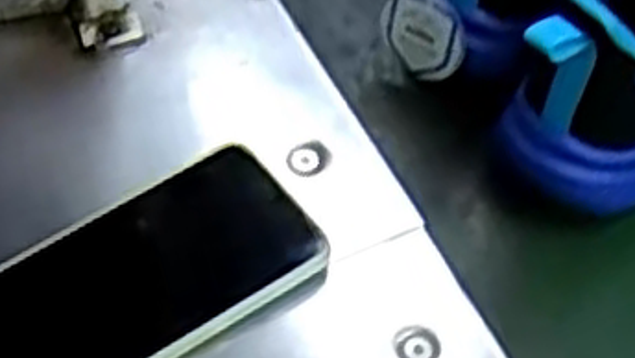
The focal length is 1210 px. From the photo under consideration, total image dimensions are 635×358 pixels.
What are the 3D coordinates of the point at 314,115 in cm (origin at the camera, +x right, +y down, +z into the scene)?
(-0.1, -3.0, 57.3)

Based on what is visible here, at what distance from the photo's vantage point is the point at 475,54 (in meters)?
0.583

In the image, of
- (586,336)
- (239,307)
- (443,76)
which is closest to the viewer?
(239,307)

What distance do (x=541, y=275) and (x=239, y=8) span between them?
0.684 feet

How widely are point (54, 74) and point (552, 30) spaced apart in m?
0.244

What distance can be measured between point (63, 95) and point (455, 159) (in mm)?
192

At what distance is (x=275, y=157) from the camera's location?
1.822 feet

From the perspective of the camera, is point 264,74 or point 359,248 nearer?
point 359,248

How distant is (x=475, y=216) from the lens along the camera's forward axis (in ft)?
1.900

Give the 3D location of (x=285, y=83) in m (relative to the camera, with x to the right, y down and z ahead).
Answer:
(-0.016, -0.046, 0.586)

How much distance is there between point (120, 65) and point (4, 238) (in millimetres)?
120

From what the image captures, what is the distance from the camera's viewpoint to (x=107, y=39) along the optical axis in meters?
0.601

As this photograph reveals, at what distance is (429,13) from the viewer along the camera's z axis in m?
0.587

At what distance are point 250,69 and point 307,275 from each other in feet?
0.425

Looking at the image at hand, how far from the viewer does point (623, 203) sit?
0.555m

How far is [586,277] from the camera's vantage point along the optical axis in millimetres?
555

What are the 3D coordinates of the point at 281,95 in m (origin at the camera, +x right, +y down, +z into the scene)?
(-0.017, -0.040, 0.580)

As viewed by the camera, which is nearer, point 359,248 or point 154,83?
point 359,248

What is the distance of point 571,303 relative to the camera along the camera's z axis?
21.67 inches

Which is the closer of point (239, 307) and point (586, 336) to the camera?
point (239, 307)

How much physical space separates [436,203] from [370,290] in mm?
75

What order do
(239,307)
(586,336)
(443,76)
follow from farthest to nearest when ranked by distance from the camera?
(443,76), (586,336), (239,307)

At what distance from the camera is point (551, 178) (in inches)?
21.82
